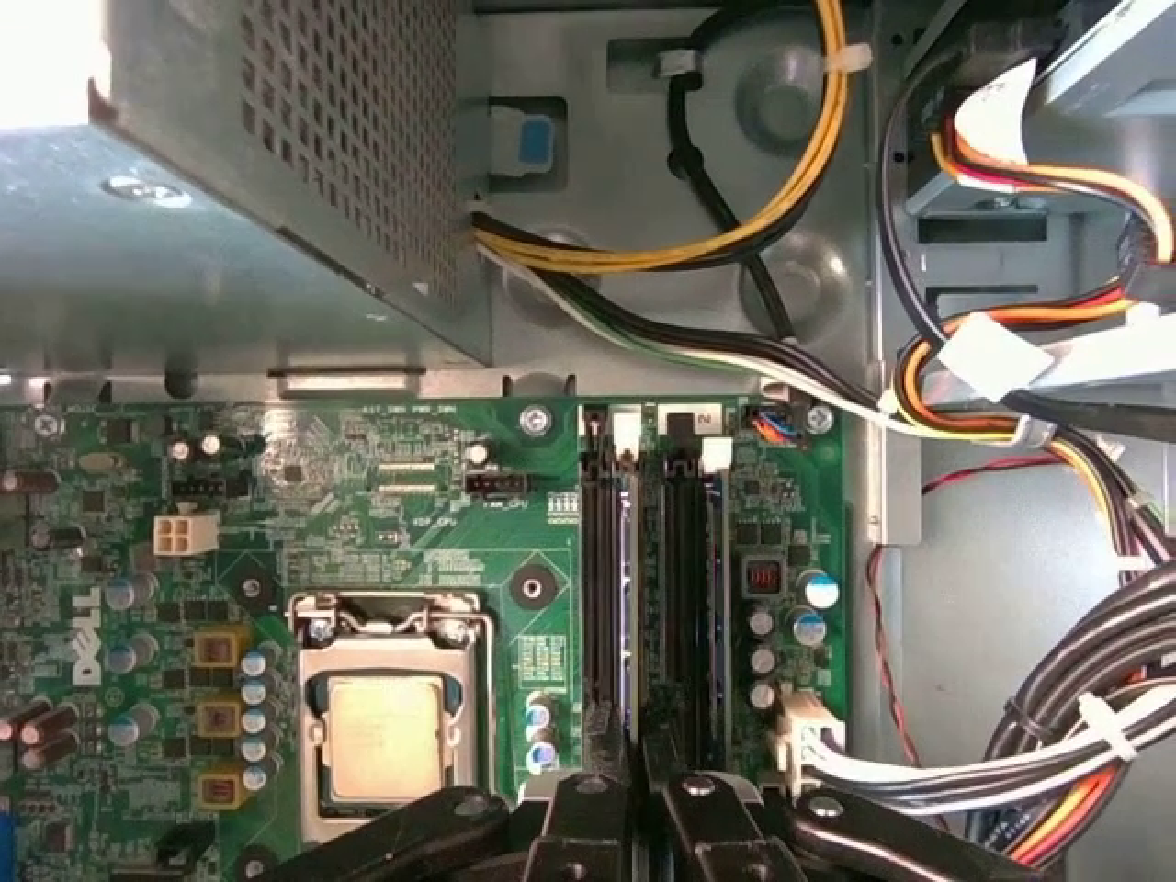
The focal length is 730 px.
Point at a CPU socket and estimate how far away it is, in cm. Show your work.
Location: (394, 693)
Opposite edges: (298, 719), (493, 707)
Size in pixels = sqrt((493 - 298)**2 + (719 - 707)**2) = 195 px
Actual size ~ 5.0 cm
Depth = focal length * actual size / size in pixels = 730 * 5.0 / 195 = 18.7 cm
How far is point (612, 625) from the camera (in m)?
0.17
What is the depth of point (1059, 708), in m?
0.14
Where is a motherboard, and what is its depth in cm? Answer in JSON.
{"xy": [287, 620], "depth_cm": 19.1}
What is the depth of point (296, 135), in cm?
7.9
